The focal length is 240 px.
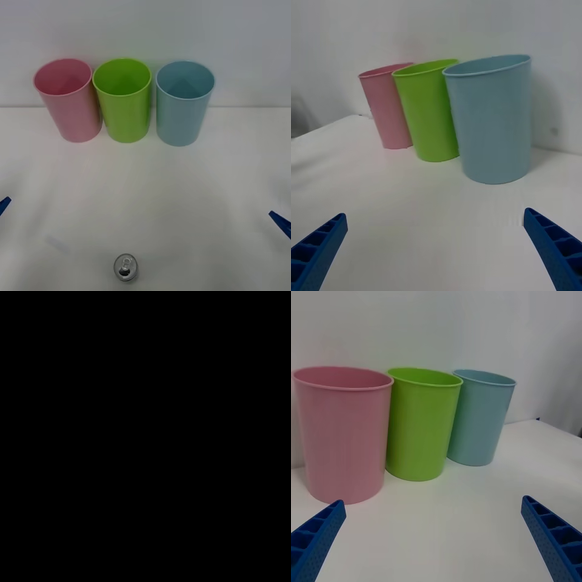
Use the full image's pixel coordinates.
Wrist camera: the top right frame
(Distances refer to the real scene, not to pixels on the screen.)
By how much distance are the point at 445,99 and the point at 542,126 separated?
229mm

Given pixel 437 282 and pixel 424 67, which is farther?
pixel 424 67

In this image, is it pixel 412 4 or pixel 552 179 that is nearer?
pixel 552 179

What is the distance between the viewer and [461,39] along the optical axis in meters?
0.58

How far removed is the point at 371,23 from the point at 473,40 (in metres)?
0.40

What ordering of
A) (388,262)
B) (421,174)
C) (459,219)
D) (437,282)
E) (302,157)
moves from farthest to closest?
(302,157) > (421,174) > (459,219) > (388,262) > (437,282)

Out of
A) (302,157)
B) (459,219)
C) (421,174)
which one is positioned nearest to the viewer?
(459,219)

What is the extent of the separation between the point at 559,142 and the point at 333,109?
1201 millimetres

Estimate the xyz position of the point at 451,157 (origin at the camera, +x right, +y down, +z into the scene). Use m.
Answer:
(0.038, 0.030, 0.598)

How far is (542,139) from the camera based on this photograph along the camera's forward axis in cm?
55.7

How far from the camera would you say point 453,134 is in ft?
1.89

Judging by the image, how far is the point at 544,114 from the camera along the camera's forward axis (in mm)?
528

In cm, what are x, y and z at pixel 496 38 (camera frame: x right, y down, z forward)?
(13.2, -23.5, 52.5)

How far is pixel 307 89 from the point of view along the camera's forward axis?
1492 mm

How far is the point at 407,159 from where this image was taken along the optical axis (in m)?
0.64

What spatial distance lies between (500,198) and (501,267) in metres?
0.14

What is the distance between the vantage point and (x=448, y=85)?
1.441 ft

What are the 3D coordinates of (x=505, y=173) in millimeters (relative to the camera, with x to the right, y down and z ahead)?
(133, 54, 462)

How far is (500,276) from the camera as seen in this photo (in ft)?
0.98

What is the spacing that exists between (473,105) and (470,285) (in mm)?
273

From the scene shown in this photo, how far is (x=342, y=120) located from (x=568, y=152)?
0.96 metres

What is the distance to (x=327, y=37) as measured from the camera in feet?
3.35
